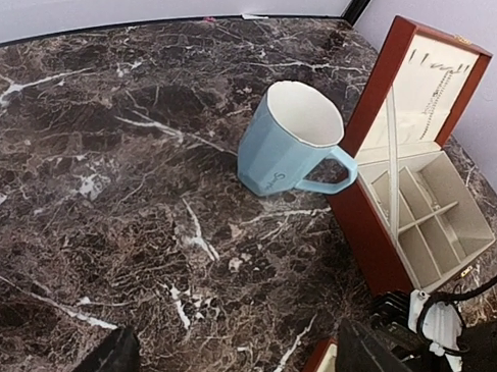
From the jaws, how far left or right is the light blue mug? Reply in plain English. Best guess: 7.1 centimeters to the right.
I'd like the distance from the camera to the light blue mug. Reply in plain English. About 35.1 centimeters.
